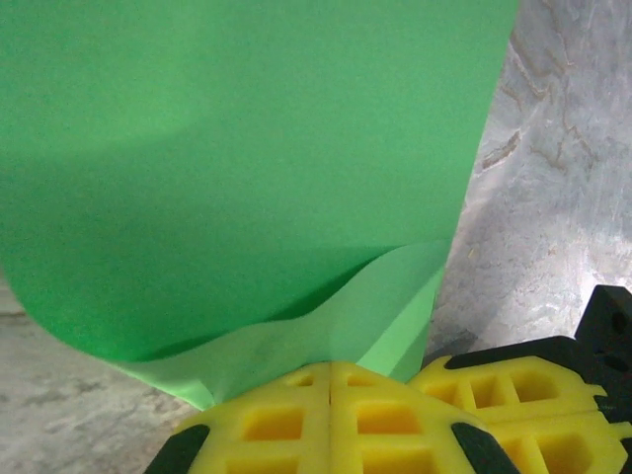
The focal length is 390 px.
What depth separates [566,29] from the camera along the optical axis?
0.131 metres

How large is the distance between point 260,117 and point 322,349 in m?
0.053

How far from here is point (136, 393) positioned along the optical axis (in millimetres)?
62

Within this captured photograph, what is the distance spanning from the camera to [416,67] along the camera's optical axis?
3.34 inches

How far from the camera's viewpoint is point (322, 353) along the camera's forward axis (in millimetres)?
89

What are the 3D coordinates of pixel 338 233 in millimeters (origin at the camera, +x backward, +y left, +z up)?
(-82, -4, 1)

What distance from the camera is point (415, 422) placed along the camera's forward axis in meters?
0.067

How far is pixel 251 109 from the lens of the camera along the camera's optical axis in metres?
0.061

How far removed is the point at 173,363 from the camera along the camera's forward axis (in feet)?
0.208

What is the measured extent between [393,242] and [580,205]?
15.9 cm

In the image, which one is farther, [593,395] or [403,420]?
[593,395]

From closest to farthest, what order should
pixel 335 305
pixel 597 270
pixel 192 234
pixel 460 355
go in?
pixel 192 234
pixel 335 305
pixel 460 355
pixel 597 270

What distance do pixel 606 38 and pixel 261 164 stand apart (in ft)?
0.570

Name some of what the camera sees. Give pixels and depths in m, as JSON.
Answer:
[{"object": "paper", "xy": [247, 148], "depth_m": 0.063}]

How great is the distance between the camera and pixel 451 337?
13.8 centimetres

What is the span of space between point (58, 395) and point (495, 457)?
6.2 cm

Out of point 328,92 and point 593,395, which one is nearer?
point 328,92

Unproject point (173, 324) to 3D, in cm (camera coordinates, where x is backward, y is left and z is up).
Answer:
(-6.2, 2.4, -1.4)
